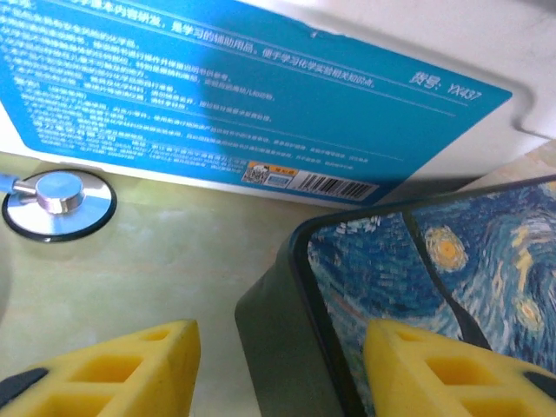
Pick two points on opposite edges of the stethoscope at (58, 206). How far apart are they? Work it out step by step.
Physical size ≈ 3.3 cm
Edge pixels: (56, 170), (61, 241)
Size in the image = √((61 - 56)² + (241 - 170)²) = 71 px
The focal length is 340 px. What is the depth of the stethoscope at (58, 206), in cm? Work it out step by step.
Distance from the camera = focal length × physical size / size in the image = 340 × 3.3 / 71 = 15.8 cm
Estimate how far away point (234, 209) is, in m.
0.199
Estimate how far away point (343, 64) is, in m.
0.113
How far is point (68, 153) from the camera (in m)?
0.158
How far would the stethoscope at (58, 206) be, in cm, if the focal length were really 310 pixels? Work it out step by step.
Distance from the camera = focal length × physical size / size in the image = 310 × 3.3 / 71 = 14.4 cm
